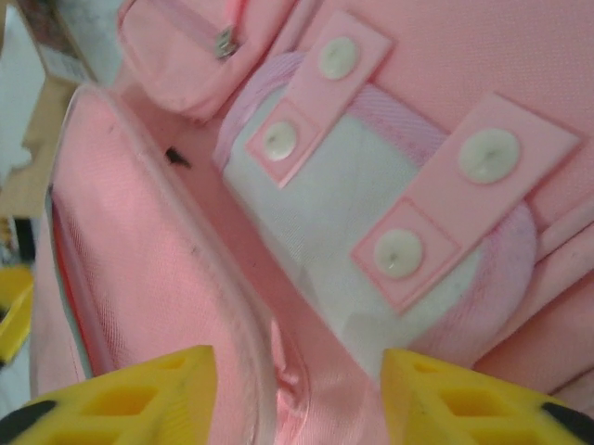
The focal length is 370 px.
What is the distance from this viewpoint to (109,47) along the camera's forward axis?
40.9cm

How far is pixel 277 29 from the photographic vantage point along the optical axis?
0.500ft

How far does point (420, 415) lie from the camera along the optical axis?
0.215 ft

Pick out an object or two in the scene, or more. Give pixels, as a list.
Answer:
- pale panel (342, 214)

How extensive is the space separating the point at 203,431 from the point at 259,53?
0.142 m

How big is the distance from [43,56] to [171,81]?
0.982ft

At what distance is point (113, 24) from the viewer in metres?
0.404

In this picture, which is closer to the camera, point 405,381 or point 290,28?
point 405,381

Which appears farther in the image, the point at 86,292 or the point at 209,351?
the point at 86,292

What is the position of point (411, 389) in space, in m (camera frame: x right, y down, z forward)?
(0.022, 0.032, 0.071)

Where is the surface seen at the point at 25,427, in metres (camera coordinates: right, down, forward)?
(-0.043, 0.032, 0.057)

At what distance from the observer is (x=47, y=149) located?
0.419m

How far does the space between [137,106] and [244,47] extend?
0.279 feet

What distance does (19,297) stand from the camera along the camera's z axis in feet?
0.816

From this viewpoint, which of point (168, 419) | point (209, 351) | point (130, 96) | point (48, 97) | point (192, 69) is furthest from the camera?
point (48, 97)

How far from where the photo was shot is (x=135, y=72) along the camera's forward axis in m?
0.201

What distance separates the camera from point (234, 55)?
0.161 m
